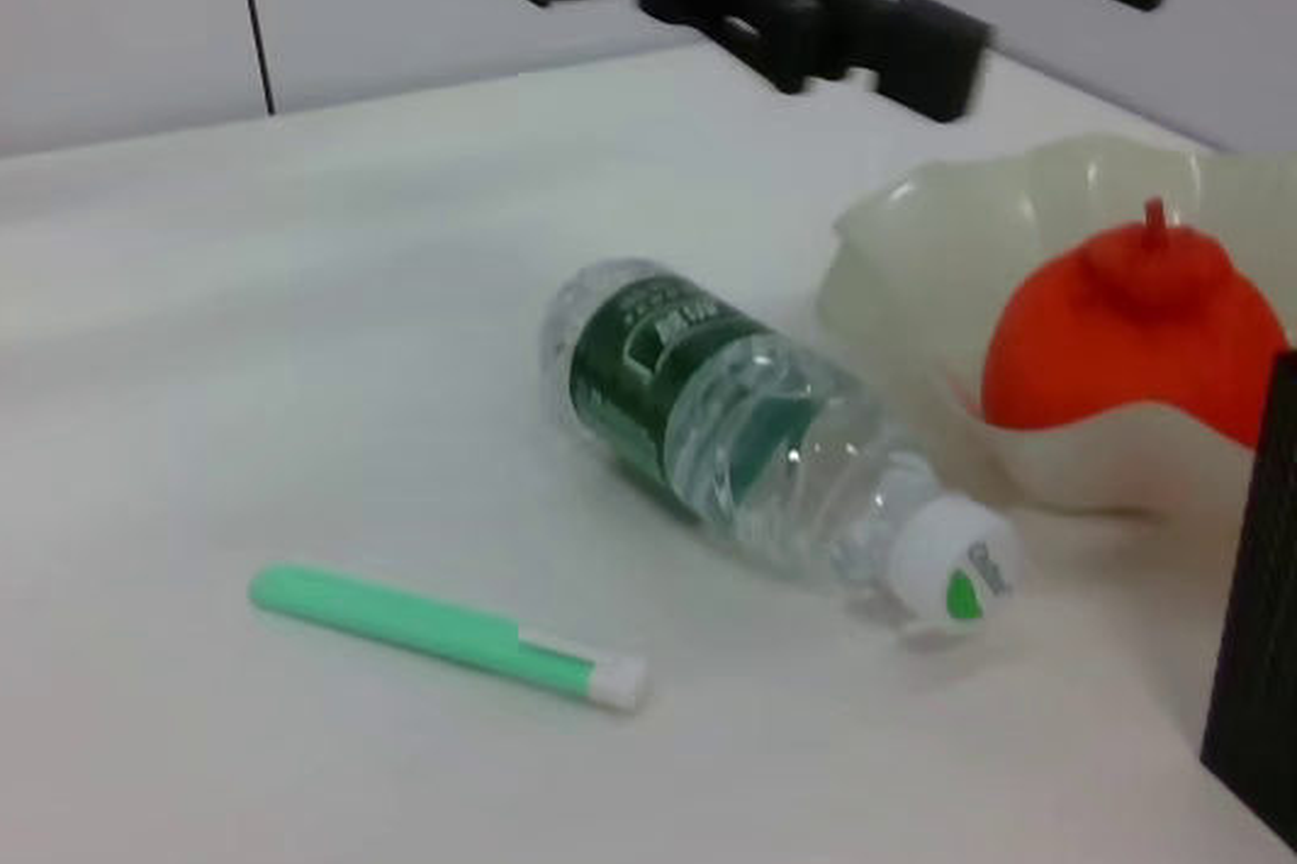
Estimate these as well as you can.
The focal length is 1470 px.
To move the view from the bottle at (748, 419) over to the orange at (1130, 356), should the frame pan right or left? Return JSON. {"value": "right"}
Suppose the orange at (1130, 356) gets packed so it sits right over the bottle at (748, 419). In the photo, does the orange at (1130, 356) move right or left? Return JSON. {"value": "left"}
